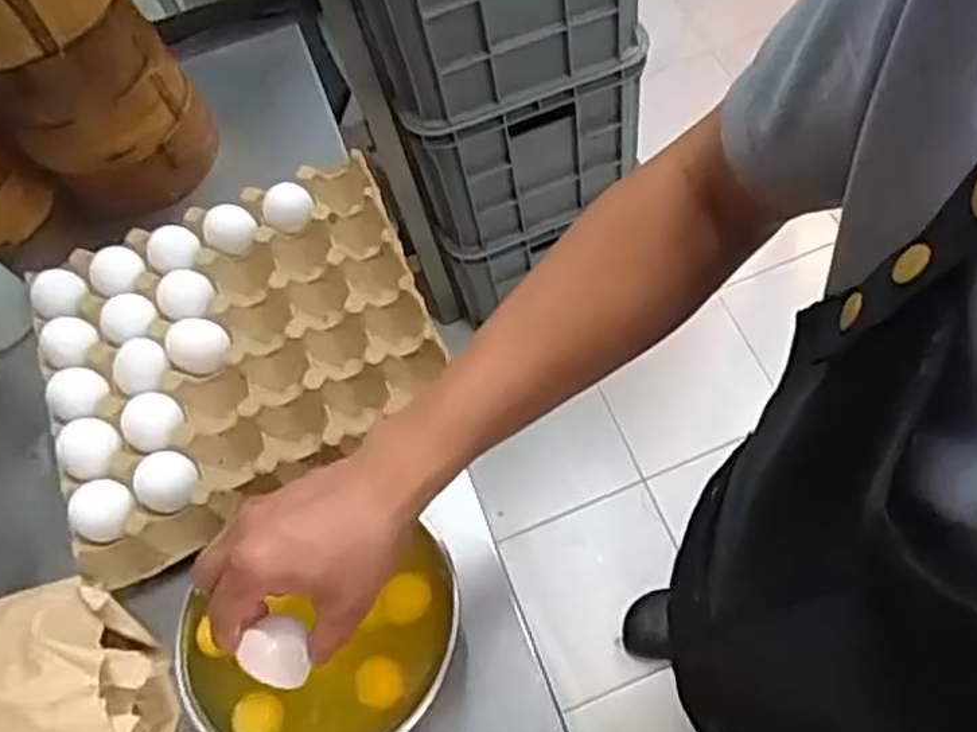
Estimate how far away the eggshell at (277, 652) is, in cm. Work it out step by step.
Opposite edges: (235, 655), (310, 655)
Physical size ≈ 4.1 cm
Size in the image = 310 - 235 = 75 px
Focal length ≈ 830 px
Depth = focal length × physical size / size in the image = 830 × 4.1 / 75 = 45.4 cm
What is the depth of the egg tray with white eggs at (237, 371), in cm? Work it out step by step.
Opposite edges: (54, 458), (424, 301)
Physical size ≈ 31.3 cm
Size in the image = √((424 - 54)² + (458 - 301)²) = 402 px
Depth = focal length × physical size / size in the image = 830 × 31.3 / 402 = 64.6 cm
